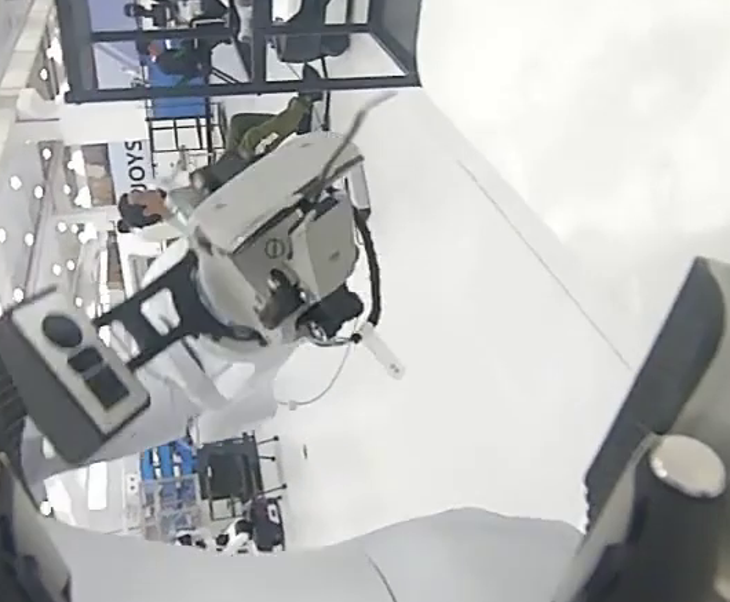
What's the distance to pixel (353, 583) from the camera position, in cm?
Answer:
44.8
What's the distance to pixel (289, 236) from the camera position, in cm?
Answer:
27.4
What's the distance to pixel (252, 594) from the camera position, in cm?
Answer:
42.4
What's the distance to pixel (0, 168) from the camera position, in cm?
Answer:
459.7
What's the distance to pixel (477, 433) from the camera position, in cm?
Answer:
190.5
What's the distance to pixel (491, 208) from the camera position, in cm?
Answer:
172.9
